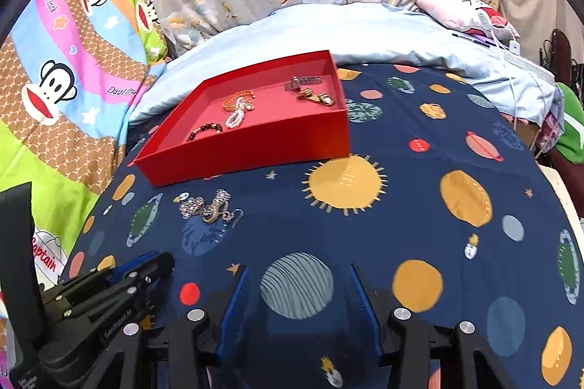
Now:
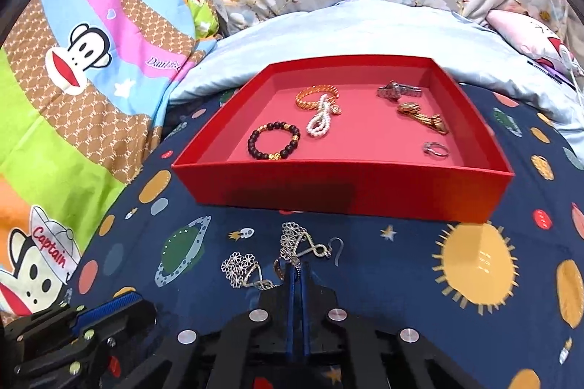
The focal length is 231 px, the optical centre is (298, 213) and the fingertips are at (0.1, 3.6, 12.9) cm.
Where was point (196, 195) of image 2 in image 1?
[152, 181]
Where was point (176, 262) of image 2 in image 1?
[140, 228]
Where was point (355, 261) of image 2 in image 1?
[247, 196]
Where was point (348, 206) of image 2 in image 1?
[246, 163]
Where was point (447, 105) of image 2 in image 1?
[334, 84]
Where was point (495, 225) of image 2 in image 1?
[362, 156]
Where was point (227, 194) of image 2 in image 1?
[172, 175]
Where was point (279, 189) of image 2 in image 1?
[203, 162]
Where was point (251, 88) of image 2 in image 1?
[189, 101]
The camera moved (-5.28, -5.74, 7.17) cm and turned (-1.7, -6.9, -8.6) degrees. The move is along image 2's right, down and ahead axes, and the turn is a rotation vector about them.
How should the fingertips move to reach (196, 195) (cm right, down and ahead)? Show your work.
In image 1: (152, 181)
Lens distortion: too large to triangulate
Depth by eye: about 19.0 cm
Right of the camera: about -9.1 cm
Down from the camera: about -1.6 cm
From the fingertips = (right, down, depth) - fingertips = (-9.1, -1.6, 19.0) - (0.1, 3.6, 12.9) = (-9.2, -5.2, 6.1) cm
Between the fingers? no
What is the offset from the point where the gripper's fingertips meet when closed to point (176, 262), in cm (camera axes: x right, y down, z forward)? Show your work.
In image 1: (140, 228)
Lens distortion: too large to triangulate
Depth by eye: about 17.1 cm
Right of the camera: about -10.3 cm
Down from the camera: about 4.1 cm
From the fingertips = (right, down, depth) - fingertips = (-10.3, 4.1, 17.1) - (0.1, 3.6, 12.9) = (-10.4, 0.5, 4.2) cm
Between the fingers? no
